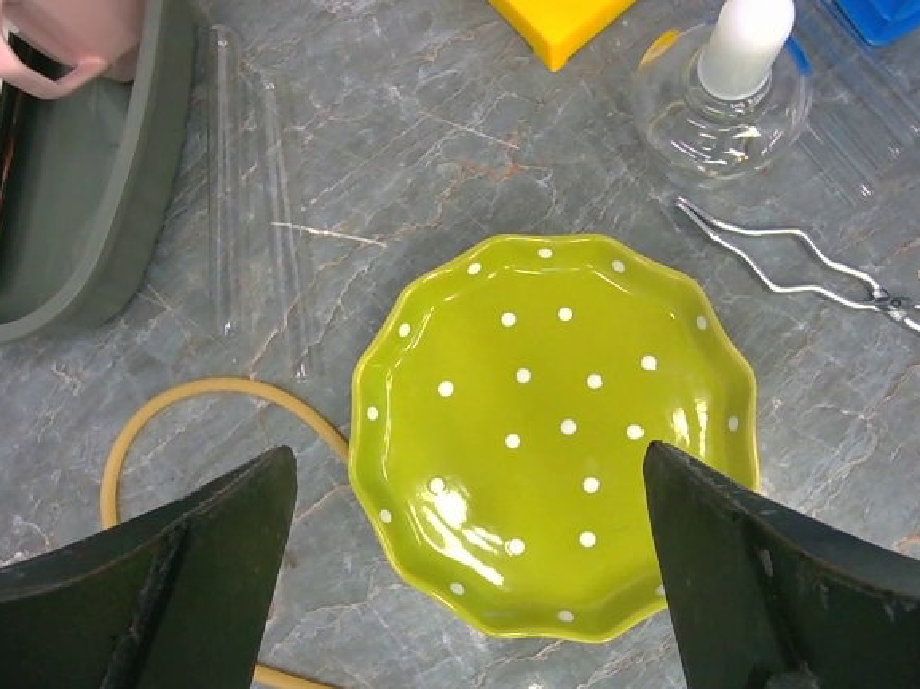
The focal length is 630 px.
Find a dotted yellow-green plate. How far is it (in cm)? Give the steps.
Pixel: (518, 381)
Edges: (437, 599), (661, 267)
Span in the image = sqrt((661 - 437)^2 + (599 - 267)^2) = 400 px
True span: about 18.9 cm
Distance = focal length * true span / span in the image = 630 * 18.9 / 400 = 29.8 cm
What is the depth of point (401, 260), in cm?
33.8
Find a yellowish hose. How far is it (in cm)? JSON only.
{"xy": [278, 678], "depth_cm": 31.9}
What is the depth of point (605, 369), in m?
0.31
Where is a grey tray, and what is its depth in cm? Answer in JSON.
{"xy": [86, 203], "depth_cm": 36.2}
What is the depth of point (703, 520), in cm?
11.2
